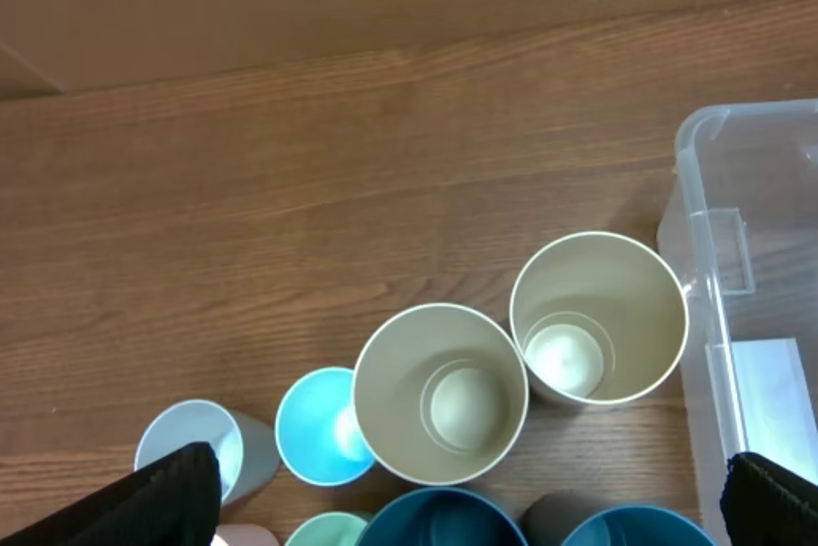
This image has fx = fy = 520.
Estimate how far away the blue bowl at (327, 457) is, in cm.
35.0
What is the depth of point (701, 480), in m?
0.388
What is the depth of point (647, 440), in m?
0.403
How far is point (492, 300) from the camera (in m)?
0.445
